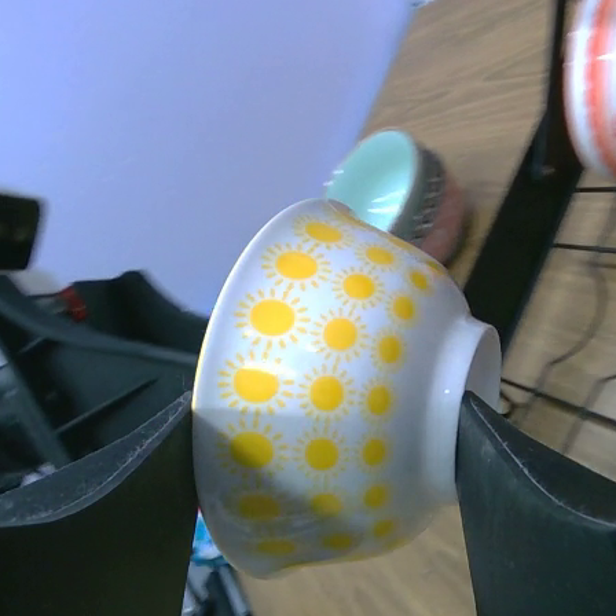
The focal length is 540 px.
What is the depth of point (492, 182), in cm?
44.6
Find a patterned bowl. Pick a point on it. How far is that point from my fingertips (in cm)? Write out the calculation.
Where the fingertips would meet: at (330, 404), depth ≈ 14.9 cm
Patterned bowl: at (344, 347), depth ≈ 12.6 cm
Forward = object depth - fingertip depth = 12.6 - 14.9 = -2.3 cm
Right of the fingertips ≈ 0.4 cm
Down from the fingertips ≈ -1.6 cm
Straight-line distance = sqrt(forward^2 + right^2 + down^2) = sqrt((-2.3)^2 + 0.4^2 + (-1.6)^2) = 2.8 cm
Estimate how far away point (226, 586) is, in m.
0.560
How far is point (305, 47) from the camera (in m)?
0.695
